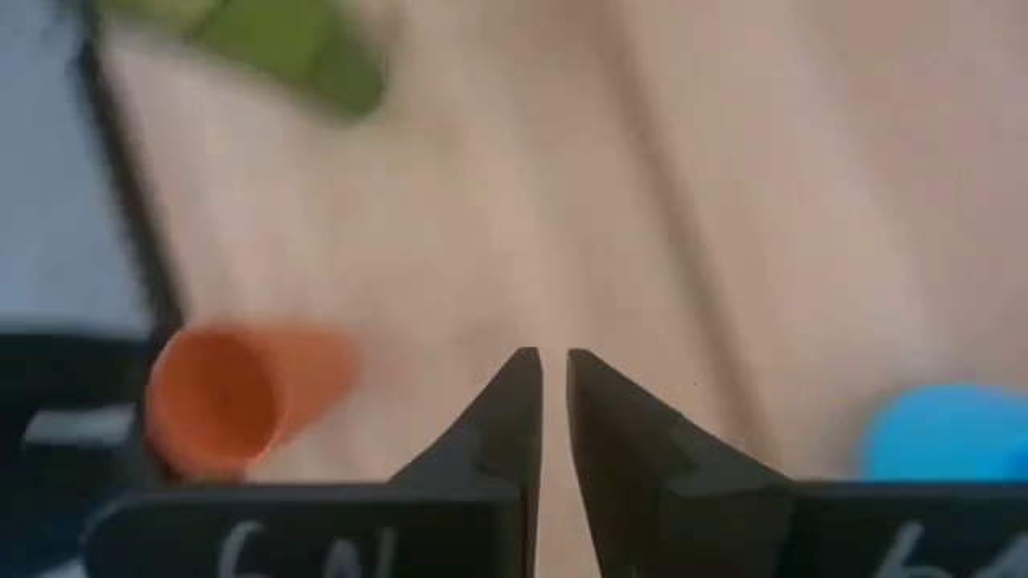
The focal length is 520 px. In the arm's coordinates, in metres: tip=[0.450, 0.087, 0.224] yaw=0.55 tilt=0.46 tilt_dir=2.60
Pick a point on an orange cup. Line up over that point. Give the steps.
Orange cup: at (248, 379)
Spot straight below the gripper: (608, 336)
Gap right in the image ≈ -0.209 m
Gap up in the image ≈ -0.028 m
Image right, in the arm's axes = (cos(yaw), sin(yaw)) = (cos(0.55), sin(0.55)) = (0.853, 0.523)
Image up, in the arm's axes = (-sin(yaw), cos(yaw)) = (-0.523, 0.853)
Move = gap right · image right + gap up · image up = -0.209 · (0.853, 0.523) + (-0.028) · (-0.523, 0.853) = (-0.164, -0.133) m
Target = tip + move = (0.450, 0.087) + (-0.164, -0.133) = (0.286, -0.046) m
Length of the move = √((-0.164)² + (-0.133)²) = 0.211 m
Lined up to begin with (within 0.02 m)? 0.211 ≥ 0.02, so no
